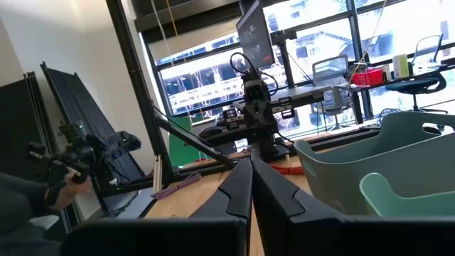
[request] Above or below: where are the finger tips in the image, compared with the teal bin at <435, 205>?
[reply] above
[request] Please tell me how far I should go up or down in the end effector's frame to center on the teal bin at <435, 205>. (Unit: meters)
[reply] 0.136m down
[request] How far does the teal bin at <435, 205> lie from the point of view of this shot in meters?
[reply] 0.286m
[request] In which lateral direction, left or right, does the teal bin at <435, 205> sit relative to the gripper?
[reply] right
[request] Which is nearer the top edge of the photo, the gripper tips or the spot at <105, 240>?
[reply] the gripper tips
